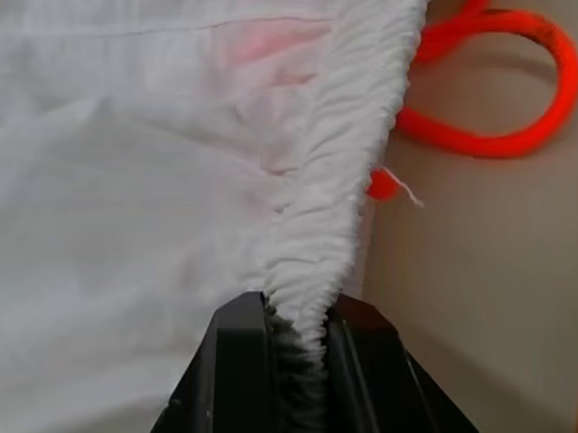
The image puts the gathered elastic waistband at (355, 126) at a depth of 9.7 cm.
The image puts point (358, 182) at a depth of 9.0 cm.
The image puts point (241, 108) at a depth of 12.0 cm.
